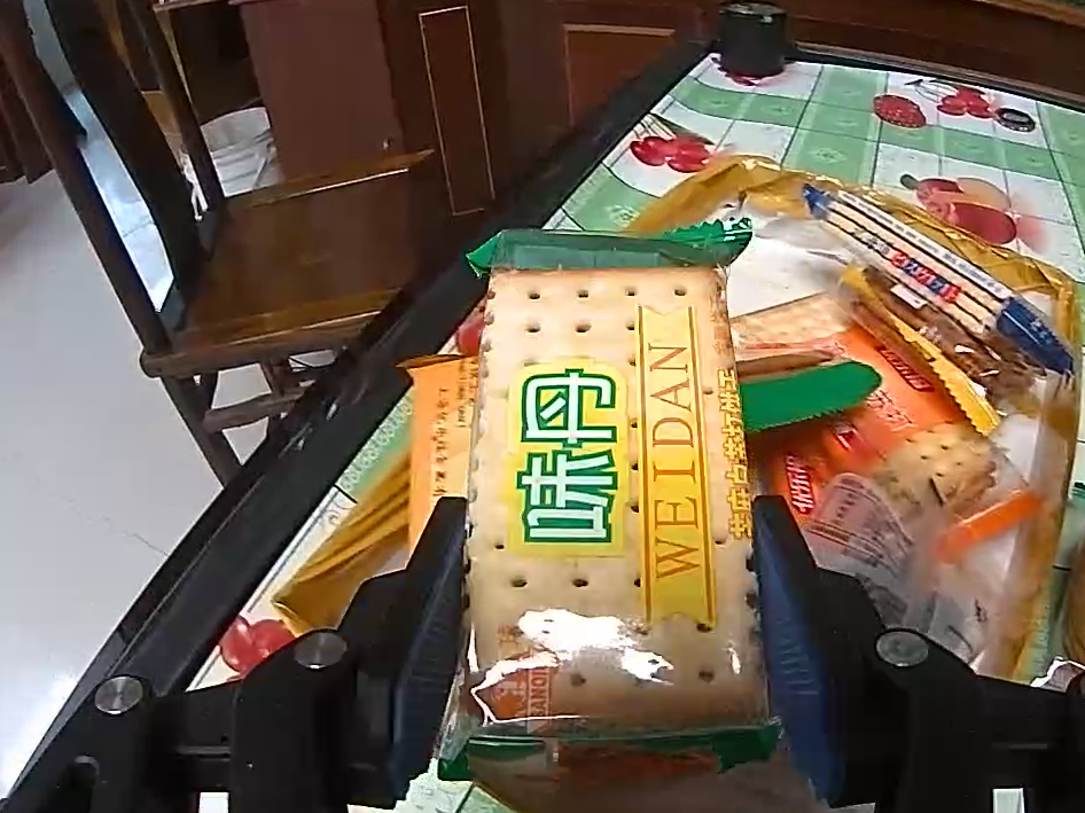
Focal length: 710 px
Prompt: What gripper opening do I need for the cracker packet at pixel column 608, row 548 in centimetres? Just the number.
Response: 4.4

